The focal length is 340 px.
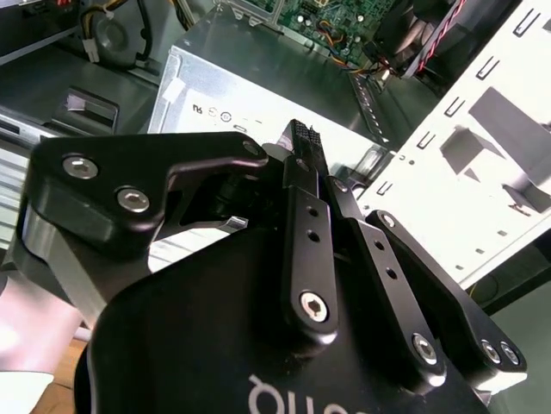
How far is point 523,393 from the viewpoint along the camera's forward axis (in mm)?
1650

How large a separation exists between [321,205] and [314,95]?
0.139 metres

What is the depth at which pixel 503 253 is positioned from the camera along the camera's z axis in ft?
1.590

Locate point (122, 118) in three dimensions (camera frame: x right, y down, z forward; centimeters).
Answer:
(-12.5, -7.2, 28.1)

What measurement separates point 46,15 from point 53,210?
26.6 centimetres

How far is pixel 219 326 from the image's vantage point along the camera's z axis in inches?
2.55

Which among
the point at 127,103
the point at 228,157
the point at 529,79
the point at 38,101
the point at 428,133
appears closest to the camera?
the point at 228,157

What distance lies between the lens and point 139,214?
7.4 cm

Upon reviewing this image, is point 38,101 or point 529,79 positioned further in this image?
point 529,79

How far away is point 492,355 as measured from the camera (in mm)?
88

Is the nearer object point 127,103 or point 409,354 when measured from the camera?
point 409,354

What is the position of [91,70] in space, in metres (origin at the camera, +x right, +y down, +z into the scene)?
(-0.170, -0.126, 0.315)

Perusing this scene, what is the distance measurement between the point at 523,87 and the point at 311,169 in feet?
1.059

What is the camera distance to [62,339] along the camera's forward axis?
1.338 feet

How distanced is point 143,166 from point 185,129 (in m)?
0.132

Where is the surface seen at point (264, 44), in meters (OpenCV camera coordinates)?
(-0.007, -0.123, 0.260)

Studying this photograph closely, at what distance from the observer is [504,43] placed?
15.8 centimetres

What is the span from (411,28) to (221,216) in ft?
0.644

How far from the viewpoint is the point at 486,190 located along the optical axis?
1.375 ft

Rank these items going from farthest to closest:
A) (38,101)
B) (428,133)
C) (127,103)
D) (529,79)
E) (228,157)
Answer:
(529,79) > (127,103) > (38,101) > (428,133) > (228,157)

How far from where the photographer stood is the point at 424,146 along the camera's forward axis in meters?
0.192

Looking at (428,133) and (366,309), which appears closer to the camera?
(366,309)

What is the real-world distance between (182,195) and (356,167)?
0.480ft
